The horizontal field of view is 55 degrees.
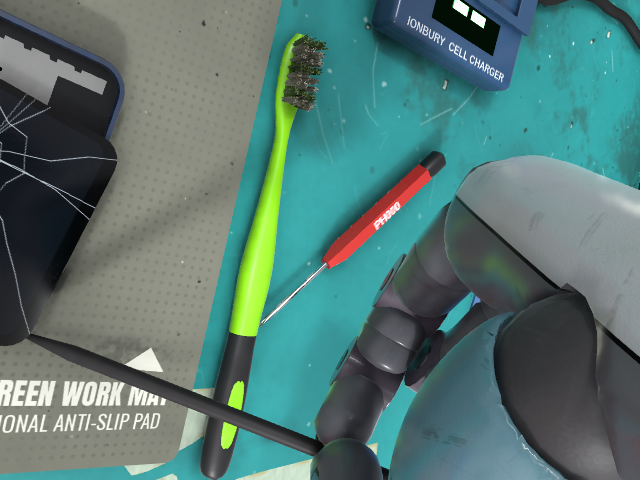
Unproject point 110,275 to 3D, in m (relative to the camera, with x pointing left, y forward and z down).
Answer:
(0.073, 0.212, 0.012)

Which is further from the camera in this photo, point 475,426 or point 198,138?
point 198,138

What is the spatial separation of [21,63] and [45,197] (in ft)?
0.129

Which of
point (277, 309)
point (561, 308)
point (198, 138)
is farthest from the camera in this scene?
point (277, 309)

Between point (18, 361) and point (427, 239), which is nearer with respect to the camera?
point (427, 239)

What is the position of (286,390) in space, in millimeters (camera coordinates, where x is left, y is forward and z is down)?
(15, 269, 66)

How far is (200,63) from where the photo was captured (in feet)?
0.720

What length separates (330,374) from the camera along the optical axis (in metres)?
0.283

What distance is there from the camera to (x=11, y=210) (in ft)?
0.588

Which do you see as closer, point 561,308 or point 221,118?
point 561,308

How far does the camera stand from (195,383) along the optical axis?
9.50 inches

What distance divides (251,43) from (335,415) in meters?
0.138

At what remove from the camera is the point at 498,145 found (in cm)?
33.0

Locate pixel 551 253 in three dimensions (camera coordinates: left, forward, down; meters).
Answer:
(-0.039, 0.104, 0.002)

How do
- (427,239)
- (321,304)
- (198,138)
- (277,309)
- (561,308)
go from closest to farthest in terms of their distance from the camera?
(561,308)
(427,239)
(198,138)
(277,309)
(321,304)

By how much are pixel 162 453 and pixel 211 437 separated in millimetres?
19

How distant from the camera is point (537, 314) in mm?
97

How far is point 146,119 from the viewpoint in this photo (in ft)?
0.692

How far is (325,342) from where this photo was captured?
278 mm

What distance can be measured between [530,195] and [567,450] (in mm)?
51

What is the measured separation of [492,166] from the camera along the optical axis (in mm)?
146

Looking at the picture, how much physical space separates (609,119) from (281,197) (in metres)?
0.254

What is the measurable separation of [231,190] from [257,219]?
0.015 meters
